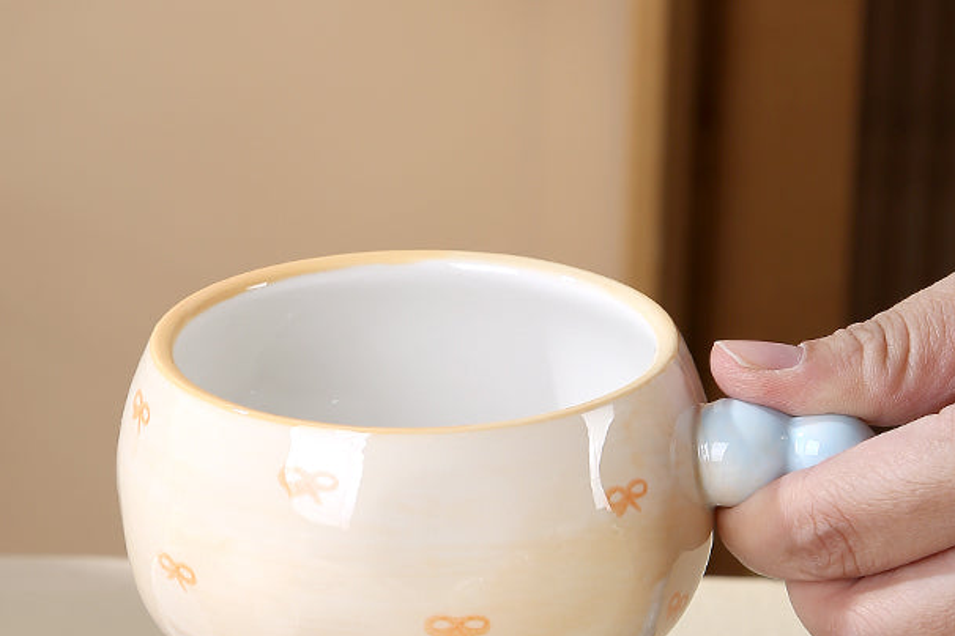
Measured from the camera, the mug rim at x=407, y=257 is 0.461 m away.
Taking depth into account, the ceramic mug at x=446, y=573 and the surface at x=183, y=616 are 0.047 m apart.
The surface at x=859, y=572 appears at a camera distance of 0.429 m.
